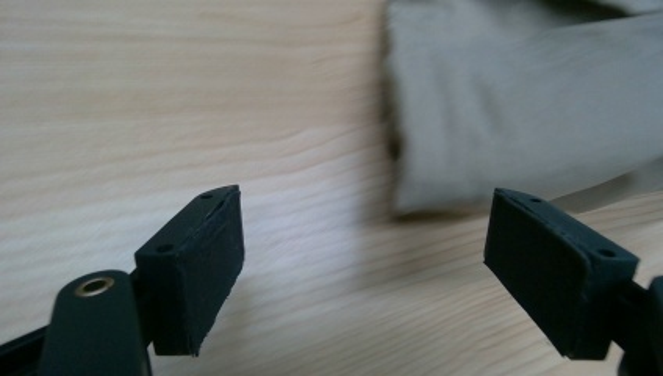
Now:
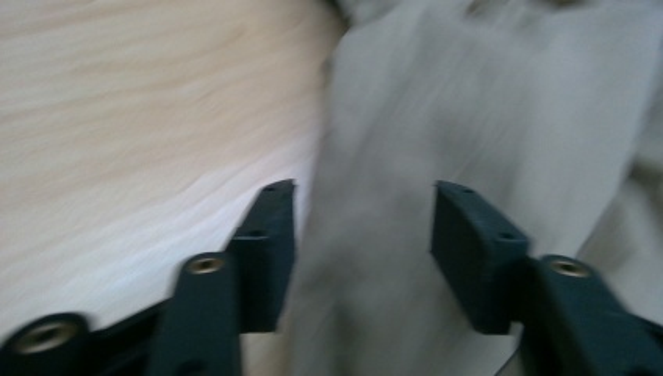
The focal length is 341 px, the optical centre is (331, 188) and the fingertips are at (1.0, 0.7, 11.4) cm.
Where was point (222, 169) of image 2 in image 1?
[330, 127]
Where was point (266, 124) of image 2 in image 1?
[377, 97]
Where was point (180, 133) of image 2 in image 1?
[291, 86]
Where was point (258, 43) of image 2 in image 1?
[373, 29]
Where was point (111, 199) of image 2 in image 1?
[214, 129]
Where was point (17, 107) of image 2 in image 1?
[143, 32]
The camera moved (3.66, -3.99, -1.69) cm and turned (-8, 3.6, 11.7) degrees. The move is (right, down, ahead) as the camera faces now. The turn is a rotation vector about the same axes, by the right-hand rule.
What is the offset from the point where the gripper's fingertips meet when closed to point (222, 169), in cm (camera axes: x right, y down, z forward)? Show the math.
In image 1: (330, 127)
Lens distortion: small
Without the rotation = (330, 127) rotated by (8, -3.6, -11.7) degrees = (290, 80)
Disparity in y = 80 − 169 = -89 px
Pixels from centre = 80 − 188 = -108 px
Depth = (focal length × move down − pixels from centre × move ahead) / disparity = (341 × (-3.99) − (-108) × (-1.69)) / (-89) = (-1360.59 − 182.52) / (-89) = -1543.11 / (-89) = 17.3 cm
Right of the camera = (x − centre x) × depth / focal length = (222 − 331) × 17.3 / 341 = -5.5 cm
Down from the camera = (y − centre y) × depth / focal length = (169 − 188) × 17.3 / 341 = -1.0 cm
From the fingertips = (right, down, depth) − fingertips = (-5.5, -1.0, 17.3) − (1.0, 0.7, 11.4) = (-6.5, -1.7, 5.9) cm
Is that point where the fingertips would close? no
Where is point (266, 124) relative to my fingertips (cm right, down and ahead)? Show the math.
In image 1: (377, 97)
Lens distortion: small
Without the rotation = (377, 97) rotated by (8, -3.6, -11.7) degrees = (332, 39)
Disparity in y = 39 − 124 = -85 px
Pixels from centre = 39 − 188 = -149 px
Depth = (focal length × move down − pixels from centre × move ahead) / disparity = (341 × (-3.99) − (-149) × (-1.69)) / (-85) = (-1360.59 − 251.81) / (-85) = -1612.4 / (-85) = 19.0 cm
Right of the camera = (x − centre x) × depth / focal length = (266 − 331) × 19.0 / 341 = -3.6 cm
Down from the camera = (y − centre y) × depth / focal length = (124 − 188) × 19.0 / 341 = -3.6 cm
From the fingertips = (right, down, depth) − fingertips = (-3.6, -3.6, 19.0) − (1.0, 0.7, 11.4) = (-4.6, -4.3, 7.6) cm
Is that point where the fingertips would close? no
